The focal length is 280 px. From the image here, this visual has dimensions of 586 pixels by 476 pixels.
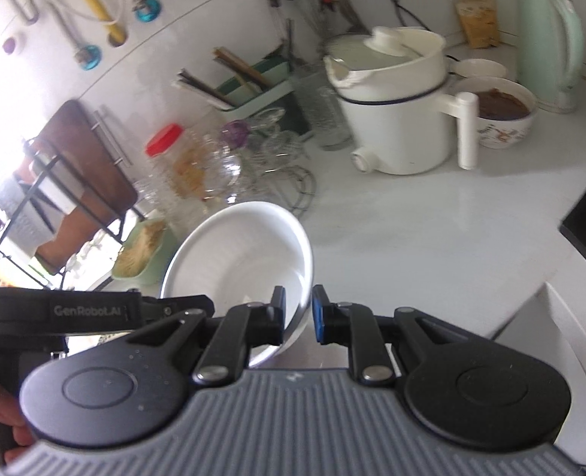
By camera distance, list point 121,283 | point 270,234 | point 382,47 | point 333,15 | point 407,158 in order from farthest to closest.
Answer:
point 121,283 → point 333,15 → point 407,158 → point 382,47 → point 270,234

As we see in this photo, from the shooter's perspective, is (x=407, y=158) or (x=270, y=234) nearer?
(x=270, y=234)

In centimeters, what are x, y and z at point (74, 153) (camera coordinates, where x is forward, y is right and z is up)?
(44.3, -47.0, 17.4)

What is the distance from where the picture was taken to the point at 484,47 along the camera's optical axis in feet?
1.676

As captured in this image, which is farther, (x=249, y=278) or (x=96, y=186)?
(x=96, y=186)

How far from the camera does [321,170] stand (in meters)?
0.466

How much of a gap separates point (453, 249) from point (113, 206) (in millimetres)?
636

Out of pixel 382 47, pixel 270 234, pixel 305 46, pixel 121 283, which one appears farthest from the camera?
pixel 121 283

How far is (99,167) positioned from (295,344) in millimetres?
526

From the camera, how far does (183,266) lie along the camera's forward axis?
0.596 feet

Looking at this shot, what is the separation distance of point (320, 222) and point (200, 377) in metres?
0.351

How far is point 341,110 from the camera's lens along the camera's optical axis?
0.385 metres

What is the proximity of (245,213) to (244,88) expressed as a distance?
408 mm

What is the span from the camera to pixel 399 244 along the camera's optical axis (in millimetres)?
324

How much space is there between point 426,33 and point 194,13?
1.396 ft

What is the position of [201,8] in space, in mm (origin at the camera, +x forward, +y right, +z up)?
(386, -182, 445)

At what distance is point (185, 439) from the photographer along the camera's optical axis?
37mm

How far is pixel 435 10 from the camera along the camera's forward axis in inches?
18.87

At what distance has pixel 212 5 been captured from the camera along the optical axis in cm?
38.8

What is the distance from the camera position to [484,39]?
490 millimetres

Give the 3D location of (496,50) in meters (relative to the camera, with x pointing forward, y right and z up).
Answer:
(0.487, 0.567, 0.513)

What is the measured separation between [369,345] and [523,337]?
0.845ft
